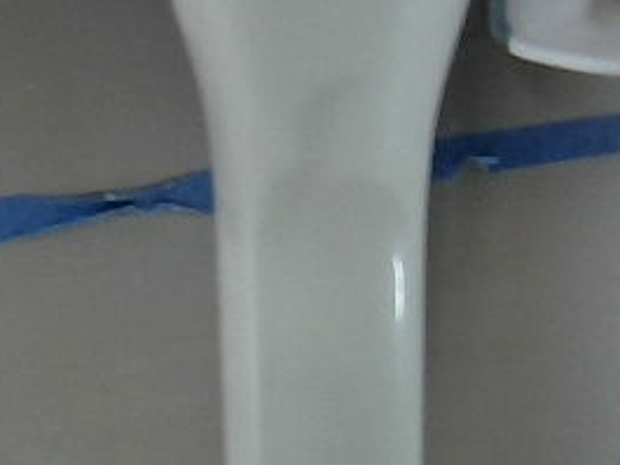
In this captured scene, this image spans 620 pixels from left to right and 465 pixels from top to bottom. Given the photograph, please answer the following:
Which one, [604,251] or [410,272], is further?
[604,251]

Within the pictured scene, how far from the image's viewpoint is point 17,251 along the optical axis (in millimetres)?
216

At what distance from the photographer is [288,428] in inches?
4.89

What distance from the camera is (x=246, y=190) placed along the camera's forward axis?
11.8 cm

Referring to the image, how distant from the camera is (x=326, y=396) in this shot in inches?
4.86

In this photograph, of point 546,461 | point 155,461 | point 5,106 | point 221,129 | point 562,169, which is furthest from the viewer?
point 546,461

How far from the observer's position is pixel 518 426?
0.943 feet

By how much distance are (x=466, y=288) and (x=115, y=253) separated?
0.09 meters

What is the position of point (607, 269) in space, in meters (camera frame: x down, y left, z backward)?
(0.010, -0.076, -0.283)

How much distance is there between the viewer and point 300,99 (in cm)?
11.3

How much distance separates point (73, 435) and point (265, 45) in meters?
0.15

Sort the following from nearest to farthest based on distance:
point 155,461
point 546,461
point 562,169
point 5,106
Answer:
1. point 5,106
2. point 155,461
3. point 562,169
4. point 546,461

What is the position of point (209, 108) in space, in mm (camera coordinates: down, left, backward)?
(-13, 11, -119)

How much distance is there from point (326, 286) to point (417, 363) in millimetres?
16

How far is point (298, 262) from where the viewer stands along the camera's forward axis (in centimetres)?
12.0

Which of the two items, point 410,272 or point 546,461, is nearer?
point 410,272

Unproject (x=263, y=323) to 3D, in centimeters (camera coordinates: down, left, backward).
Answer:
(1.0, 0.5, -12.2)

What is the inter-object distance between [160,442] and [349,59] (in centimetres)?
15.1

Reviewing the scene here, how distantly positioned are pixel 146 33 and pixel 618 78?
0.385 feet

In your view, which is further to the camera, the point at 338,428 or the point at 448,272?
the point at 448,272

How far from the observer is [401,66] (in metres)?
0.11

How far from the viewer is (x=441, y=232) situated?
0.26 meters

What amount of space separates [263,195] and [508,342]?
0.565ft
